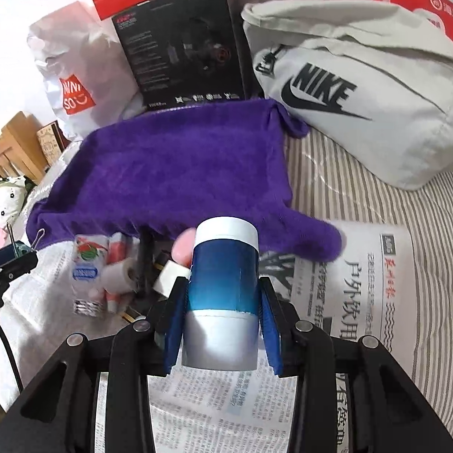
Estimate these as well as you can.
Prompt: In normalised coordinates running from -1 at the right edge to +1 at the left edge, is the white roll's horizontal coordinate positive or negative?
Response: Positive

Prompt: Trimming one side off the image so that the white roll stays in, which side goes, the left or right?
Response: Right

